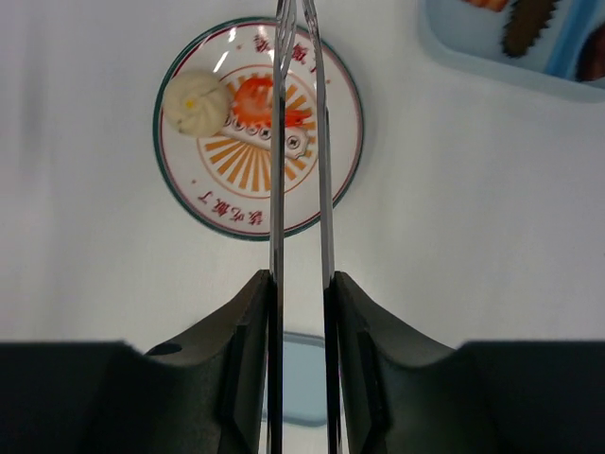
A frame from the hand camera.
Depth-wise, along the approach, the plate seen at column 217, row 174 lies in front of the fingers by 19.7 cm.
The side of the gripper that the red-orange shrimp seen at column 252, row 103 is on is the left.
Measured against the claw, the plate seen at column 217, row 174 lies left.
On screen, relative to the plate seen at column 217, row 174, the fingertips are lower.
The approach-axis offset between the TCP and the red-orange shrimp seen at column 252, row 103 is 23.0 cm.
